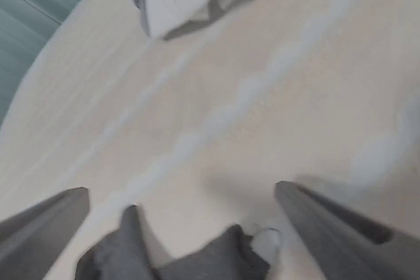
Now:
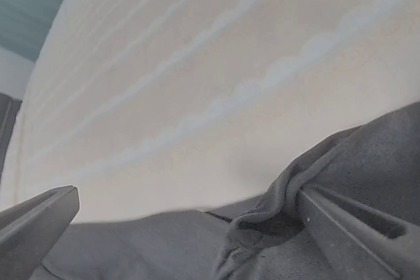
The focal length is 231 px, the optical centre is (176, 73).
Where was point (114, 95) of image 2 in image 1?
[29, 201]
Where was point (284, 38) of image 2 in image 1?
[100, 187]
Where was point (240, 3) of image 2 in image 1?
[90, 146]
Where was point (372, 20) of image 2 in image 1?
[141, 187]
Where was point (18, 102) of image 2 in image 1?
out of view
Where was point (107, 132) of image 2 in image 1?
hidden
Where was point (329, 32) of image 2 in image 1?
[119, 190]
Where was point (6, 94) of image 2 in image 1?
out of view
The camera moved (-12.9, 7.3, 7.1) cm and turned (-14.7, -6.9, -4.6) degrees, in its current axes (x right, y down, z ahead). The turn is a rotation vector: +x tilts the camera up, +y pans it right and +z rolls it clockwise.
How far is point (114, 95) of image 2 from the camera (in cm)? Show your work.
Same point in image 1: (29, 201)
Lens distortion: too large to triangulate
Depth ≈ 30.9 cm
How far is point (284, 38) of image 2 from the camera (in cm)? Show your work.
Same point in image 1: (100, 187)
Lens distortion: too large to triangulate
Depth ≈ 15.5 cm
